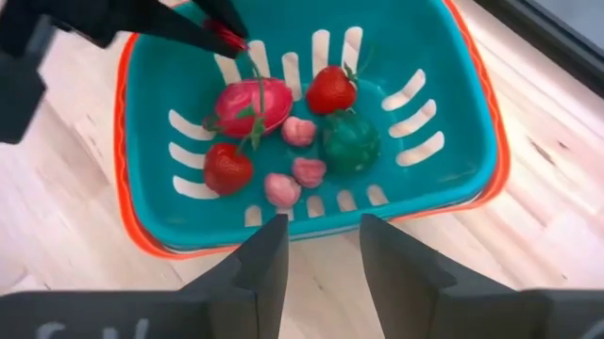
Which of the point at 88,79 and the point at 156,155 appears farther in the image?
the point at 88,79

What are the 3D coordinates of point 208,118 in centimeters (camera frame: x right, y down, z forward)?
(-7.5, -4.4, 25.1)

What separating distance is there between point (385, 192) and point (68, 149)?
0.289 meters

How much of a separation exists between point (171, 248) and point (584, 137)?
0.349 m

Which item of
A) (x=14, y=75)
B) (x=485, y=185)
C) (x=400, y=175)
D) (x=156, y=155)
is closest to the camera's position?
(x=14, y=75)

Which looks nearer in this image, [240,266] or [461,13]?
[240,266]

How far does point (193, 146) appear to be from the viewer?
261 mm

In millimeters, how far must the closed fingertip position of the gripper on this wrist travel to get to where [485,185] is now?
111

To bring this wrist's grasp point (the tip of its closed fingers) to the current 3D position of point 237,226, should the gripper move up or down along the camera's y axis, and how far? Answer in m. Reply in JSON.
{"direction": "down", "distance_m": 0.027}

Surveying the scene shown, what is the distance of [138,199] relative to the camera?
17.4cm

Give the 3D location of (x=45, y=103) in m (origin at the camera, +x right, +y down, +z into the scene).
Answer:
(-0.245, -0.066, 0.292)

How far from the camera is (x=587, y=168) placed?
26.3cm

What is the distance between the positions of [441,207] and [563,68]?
0.815 ft

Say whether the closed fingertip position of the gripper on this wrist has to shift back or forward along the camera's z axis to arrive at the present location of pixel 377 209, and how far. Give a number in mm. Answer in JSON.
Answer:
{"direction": "forward", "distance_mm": 48}

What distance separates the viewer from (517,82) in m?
0.286

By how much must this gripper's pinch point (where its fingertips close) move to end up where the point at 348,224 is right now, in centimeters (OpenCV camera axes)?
(1.4, 0.9, 4.6)

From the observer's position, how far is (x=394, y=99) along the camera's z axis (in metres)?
0.274

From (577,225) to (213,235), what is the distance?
29.1 cm

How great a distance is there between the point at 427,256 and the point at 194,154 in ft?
0.739

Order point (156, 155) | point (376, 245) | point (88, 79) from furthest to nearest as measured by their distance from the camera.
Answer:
point (88, 79), point (156, 155), point (376, 245)

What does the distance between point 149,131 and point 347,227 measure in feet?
0.466

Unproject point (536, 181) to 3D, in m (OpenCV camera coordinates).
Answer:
(0.205, 0.009, 0.261)

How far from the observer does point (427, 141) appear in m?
0.250

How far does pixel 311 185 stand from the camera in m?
0.249

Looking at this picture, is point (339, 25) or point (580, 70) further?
point (580, 70)

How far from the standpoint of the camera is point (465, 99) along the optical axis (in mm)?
196

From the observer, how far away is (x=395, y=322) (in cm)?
7.7
